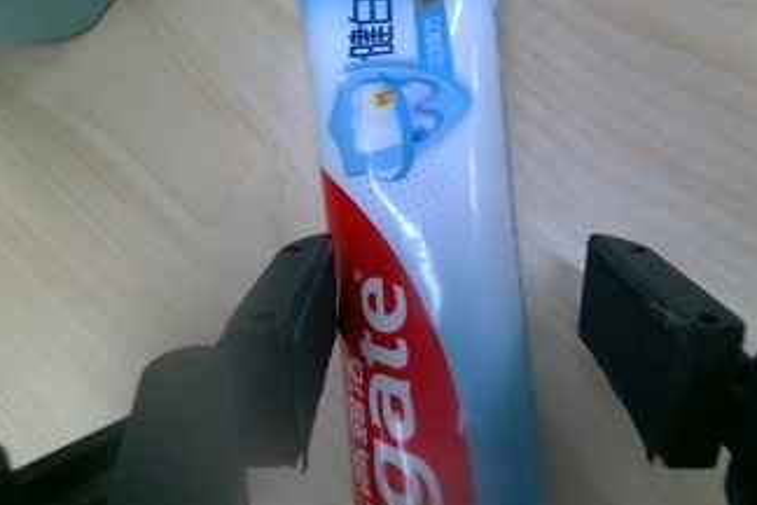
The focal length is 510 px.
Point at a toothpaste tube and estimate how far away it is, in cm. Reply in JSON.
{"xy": [396, 12], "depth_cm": 11.5}
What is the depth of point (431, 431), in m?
0.089
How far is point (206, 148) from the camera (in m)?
0.139
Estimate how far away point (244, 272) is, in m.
0.133
